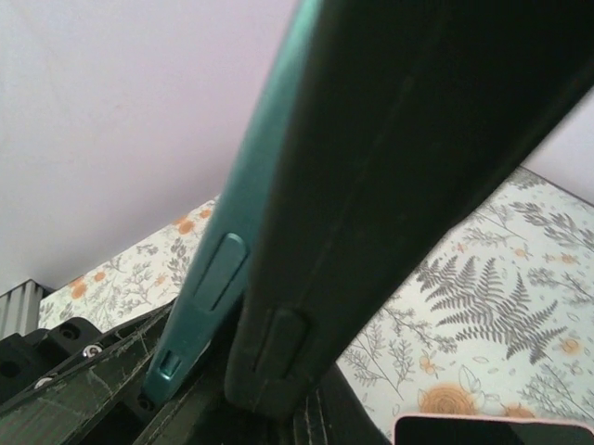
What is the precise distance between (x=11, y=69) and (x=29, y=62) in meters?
0.024

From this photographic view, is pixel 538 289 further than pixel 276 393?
Yes

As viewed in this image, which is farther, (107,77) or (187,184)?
(187,184)

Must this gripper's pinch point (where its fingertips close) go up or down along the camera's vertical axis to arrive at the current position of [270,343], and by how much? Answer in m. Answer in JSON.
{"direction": "up", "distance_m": 0.019}

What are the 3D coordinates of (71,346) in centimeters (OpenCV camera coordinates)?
(-8.5, 4.7, 14.5)

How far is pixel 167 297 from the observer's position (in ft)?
1.835

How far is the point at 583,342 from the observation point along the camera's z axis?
0.357 meters

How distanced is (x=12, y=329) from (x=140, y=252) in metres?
0.239

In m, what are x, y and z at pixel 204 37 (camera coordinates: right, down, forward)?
(-0.138, -0.276, 0.589)

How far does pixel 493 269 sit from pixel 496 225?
61 millimetres

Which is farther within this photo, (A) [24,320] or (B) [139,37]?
(A) [24,320]

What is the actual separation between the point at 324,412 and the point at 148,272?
1.958 feet

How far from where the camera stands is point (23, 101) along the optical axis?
1.757ft

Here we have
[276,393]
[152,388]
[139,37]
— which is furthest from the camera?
[139,37]

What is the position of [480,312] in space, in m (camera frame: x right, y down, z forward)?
(0.182, 0.090, 0.403)

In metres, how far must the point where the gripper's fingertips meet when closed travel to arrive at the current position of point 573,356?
0.362

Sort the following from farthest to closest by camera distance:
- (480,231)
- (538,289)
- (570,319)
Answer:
(480,231)
(538,289)
(570,319)

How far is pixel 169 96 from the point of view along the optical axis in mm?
616

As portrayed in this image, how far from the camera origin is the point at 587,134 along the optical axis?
413mm

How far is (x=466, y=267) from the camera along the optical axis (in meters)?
0.442

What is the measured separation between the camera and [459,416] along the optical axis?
1.115 ft

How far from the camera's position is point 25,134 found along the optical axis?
1.839 feet

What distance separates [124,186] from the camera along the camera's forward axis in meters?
0.671

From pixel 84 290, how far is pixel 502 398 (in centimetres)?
59.5

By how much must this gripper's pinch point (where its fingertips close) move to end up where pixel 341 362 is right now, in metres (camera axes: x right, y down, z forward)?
(0.048, 0.111, 0.319)

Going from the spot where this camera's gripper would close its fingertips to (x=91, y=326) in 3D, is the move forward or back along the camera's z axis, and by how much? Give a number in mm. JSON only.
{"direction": "forward", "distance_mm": 63}

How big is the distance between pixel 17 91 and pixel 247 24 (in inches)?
13.37
